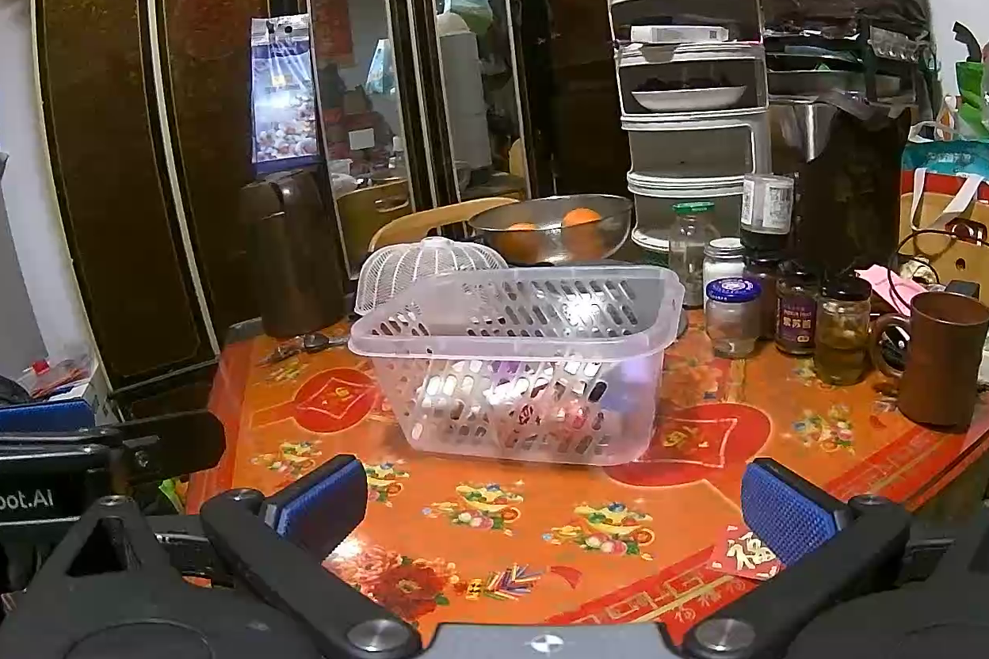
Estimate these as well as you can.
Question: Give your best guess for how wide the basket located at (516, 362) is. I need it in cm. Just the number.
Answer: 26.6

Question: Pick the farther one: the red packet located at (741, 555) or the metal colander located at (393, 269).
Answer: metal colander

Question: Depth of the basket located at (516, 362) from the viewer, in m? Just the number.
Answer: 0.470

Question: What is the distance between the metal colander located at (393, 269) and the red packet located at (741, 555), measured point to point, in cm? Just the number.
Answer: 56.5

